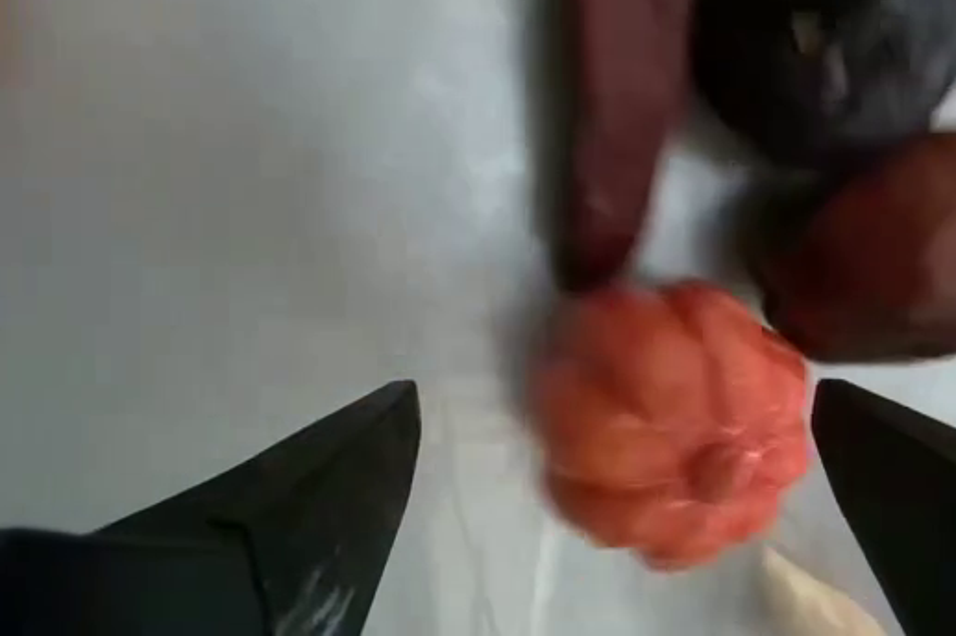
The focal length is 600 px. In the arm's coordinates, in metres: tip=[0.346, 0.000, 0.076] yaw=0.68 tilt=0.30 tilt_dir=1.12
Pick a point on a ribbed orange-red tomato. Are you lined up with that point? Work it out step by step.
Ribbed orange-red tomato: pixel (672, 424)
Where the gripper would land: (556, 343)
Error right in the image ≈ 0.022 m
Error up in the image ≈ -0.015 m
Image right, in the arm's axes = (cos(yaw), sin(yaw)) = (cos(0.68), sin(0.68)) = (0.778, 0.629)
Image up, in the arm's axes = (-sin(yaw), cos(yaw)) = (-0.629, 0.778)
Move = error right × image right + error up × image up = 0.022 × (0.778, 0.629) + (-0.015) × (-0.629, 0.778) = (0.027, 0.002) m
Target = tip + move = (0.346, 0.000) + (0.027, 0.002) = (0.373, 0.002) m
Length of the move = √(0.027² + 0.002²) = 0.027 m
Lined up (within 0.02 m)? 0.027 ≥ 0.02, so no
